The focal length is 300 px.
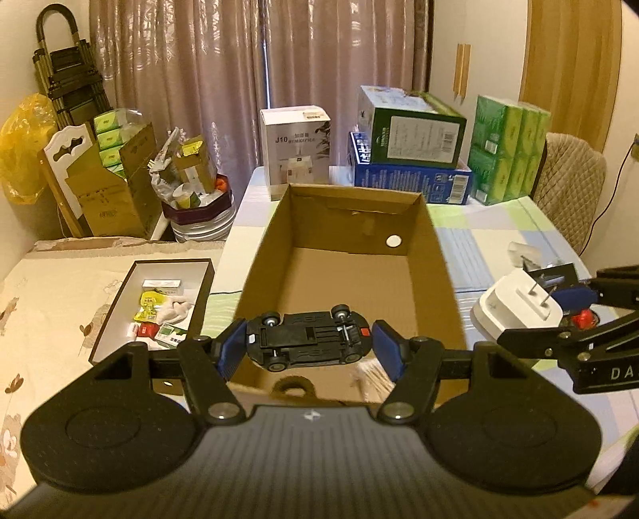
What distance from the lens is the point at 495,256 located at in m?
0.513

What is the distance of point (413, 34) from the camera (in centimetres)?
111.0

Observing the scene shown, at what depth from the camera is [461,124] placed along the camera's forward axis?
52.1cm

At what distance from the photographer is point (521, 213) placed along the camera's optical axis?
2.069ft

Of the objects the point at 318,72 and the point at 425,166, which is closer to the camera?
the point at 425,166

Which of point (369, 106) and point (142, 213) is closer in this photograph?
point (369, 106)

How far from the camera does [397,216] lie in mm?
458

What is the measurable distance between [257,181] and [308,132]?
214 millimetres

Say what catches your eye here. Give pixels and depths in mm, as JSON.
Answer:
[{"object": "open cardboard box", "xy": [347, 279], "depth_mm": 471}, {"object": "shallow white tray", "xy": [119, 298], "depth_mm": 654}, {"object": "toy car", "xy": [305, 339], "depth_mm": 133}]

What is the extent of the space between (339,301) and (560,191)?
2.872 feet

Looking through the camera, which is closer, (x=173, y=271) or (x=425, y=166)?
(x=425, y=166)

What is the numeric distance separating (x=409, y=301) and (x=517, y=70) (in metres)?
0.777

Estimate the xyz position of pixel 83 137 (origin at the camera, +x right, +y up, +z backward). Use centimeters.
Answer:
(-107.2, 54.3, -101.2)

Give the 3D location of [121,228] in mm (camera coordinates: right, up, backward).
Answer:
(-754, 96, -1005)

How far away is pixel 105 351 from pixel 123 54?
161.2 cm

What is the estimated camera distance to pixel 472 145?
0.624m

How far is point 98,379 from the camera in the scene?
6.5cm

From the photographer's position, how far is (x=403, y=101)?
575mm
